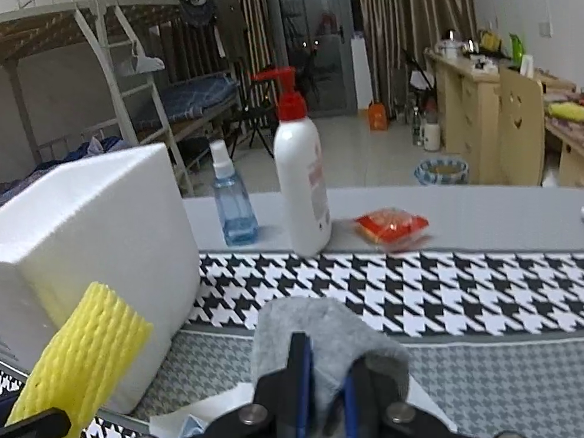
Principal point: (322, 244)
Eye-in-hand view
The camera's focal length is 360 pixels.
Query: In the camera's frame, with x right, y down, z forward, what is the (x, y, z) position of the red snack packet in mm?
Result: (71, -26, 387)
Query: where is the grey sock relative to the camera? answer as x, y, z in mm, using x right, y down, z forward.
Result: (-2, 29, 115)
